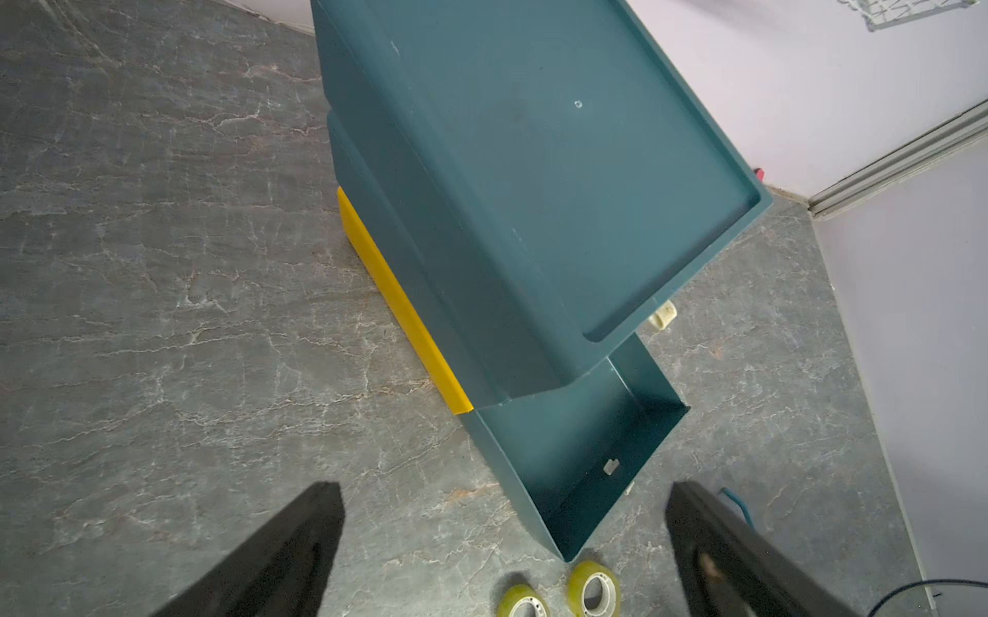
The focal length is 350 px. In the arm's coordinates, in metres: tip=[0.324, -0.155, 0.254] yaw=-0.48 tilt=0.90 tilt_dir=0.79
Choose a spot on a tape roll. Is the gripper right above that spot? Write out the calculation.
Tape roll: at (592, 573)
Going straight down, the gripper lands at: (403, 467)
Gap right in the picture ≈ 0.171 m
Gap up in the picture ≈ -0.084 m
Picture right, in the arm's axes = (cos(yaw), sin(yaw)) = (cos(-0.48), sin(-0.48)) = (0.887, -0.462)
Picture up, in the arm's axes = (-sin(yaw), cos(yaw)) = (0.462, 0.887)
Move = gap right × picture right + gap up × picture up = 0.171 × (0.887, -0.462) + (-0.084) × (0.462, 0.887) = (0.113, -0.154) m
Goal = tip + move = (0.324, -0.155) + (0.113, -0.154) = (0.437, -0.309) m
Length of the move = √(0.113² + (-0.154)²) = 0.191 m
Lined up (within 0.02 m)? 0.191 ≥ 0.02, so no
